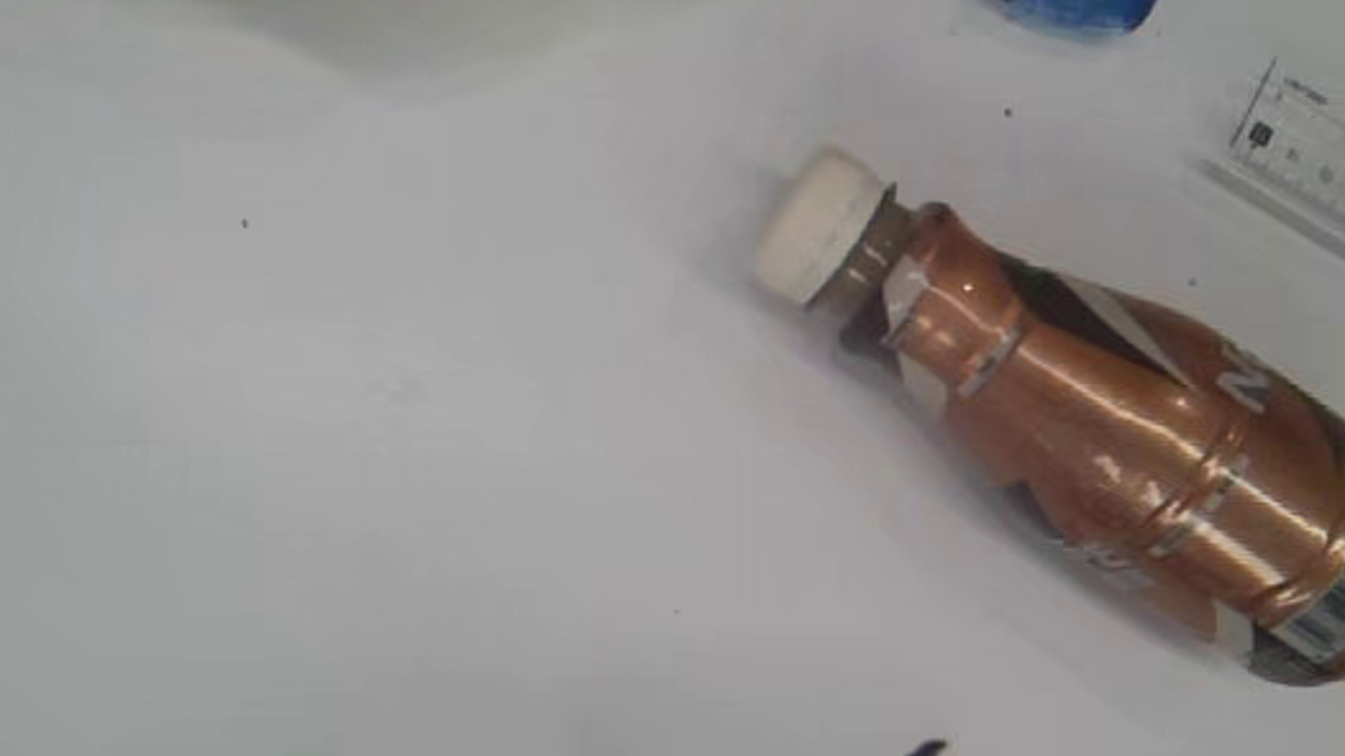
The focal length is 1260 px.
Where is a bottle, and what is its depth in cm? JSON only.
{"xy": [1146, 442], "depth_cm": 26.1}
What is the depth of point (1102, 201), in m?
0.32
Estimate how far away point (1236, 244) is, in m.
0.32
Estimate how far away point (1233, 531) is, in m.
0.26
